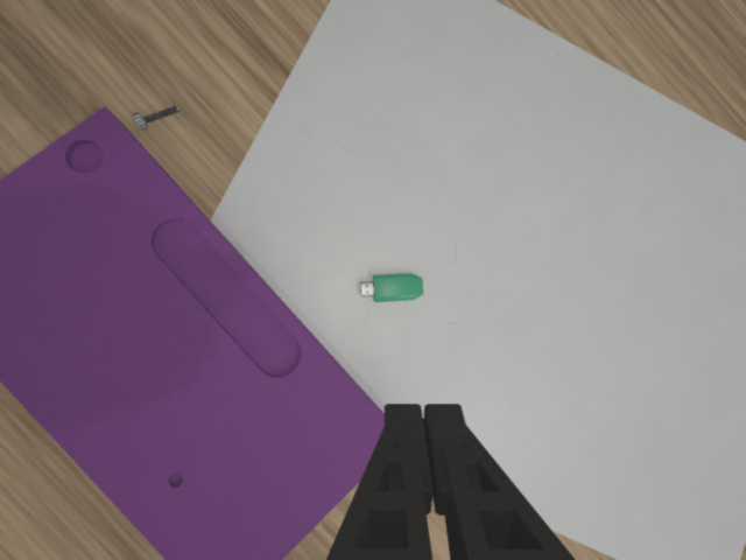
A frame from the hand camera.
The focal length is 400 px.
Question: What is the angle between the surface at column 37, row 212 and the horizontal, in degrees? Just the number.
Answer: 0

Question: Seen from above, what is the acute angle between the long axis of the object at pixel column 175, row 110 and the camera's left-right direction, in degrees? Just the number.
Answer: 25

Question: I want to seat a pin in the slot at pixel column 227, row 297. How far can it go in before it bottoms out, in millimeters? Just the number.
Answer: 4

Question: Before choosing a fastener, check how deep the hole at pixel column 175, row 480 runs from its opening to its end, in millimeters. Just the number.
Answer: 3

